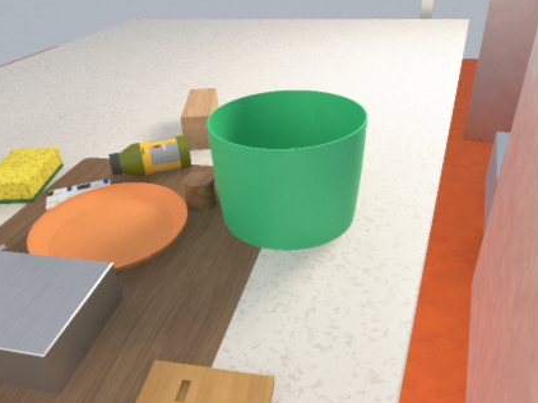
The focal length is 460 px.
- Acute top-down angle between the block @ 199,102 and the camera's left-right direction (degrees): 89 degrees
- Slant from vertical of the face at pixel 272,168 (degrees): 1 degree
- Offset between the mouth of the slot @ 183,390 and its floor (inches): 0.2 inches
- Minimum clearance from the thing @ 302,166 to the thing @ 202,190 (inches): 0.4 inches
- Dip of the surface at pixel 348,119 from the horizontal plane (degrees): 89 degrees
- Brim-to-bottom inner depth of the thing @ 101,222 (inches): 0.6 inches
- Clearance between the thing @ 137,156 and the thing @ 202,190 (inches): 2.8 inches
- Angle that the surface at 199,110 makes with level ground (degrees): 1 degree
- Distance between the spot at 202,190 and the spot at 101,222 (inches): 5.0 inches
